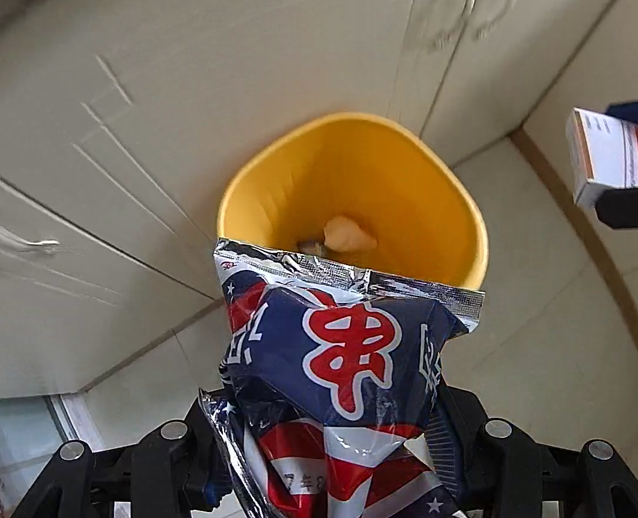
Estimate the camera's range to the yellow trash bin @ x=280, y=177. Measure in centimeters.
About 37.4 centimeters
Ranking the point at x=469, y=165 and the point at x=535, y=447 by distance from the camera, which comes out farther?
The point at x=469, y=165
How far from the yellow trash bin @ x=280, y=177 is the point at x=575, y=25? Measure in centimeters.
About 57.5 centimeters
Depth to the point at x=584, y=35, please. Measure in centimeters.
About 45.5 centimeters
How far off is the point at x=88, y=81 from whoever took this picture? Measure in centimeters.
About 16.5 centimeters
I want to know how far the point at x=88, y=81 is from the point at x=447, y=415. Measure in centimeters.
About 24.1 centimeters
